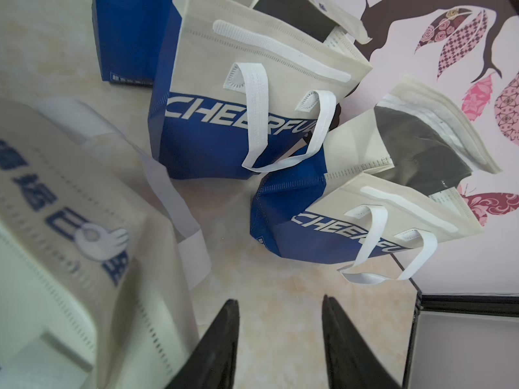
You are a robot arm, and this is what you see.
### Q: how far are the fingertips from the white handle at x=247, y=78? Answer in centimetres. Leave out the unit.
16.4

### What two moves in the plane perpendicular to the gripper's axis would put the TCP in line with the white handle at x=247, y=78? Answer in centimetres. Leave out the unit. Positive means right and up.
(-2.9, 8.2)

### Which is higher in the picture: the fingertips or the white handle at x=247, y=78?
the white handle at x=247, y=78

